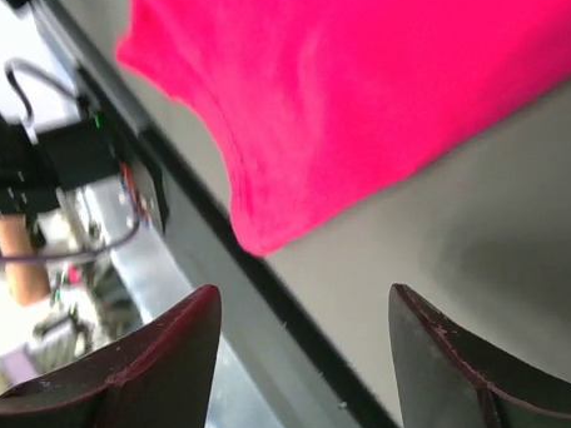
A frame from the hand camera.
Where along the depth axis is the surface at [72, 35], counting from the camera in metres? Digits only.
0.487

Distance of the surface at [501, 75] from camera < 0.2 m? Return a boolean.
True

How far away does the surface at [453, 258] sit from the point where this was shot in metres? Digits only.
0.139

I'm checking: the surface at [405, 313] further than 0.052 m from the camera? Return a boolean.
True

Is distance camera to the surface at [357, 194] smaller than 0.4 m? Return a boolean.
True

Where along the depth axis is the surface at [552, 154], counting from the camera in metres? Digits only.
0.099

Work out how far the surface at [90, 362] is from the camera's viewpoint. Use metres. Digits only.
0.087

Give an estimate of the distance between the surface at [90, 362] and the surface at [405, 313]. Use metres. Digits only.
0.072

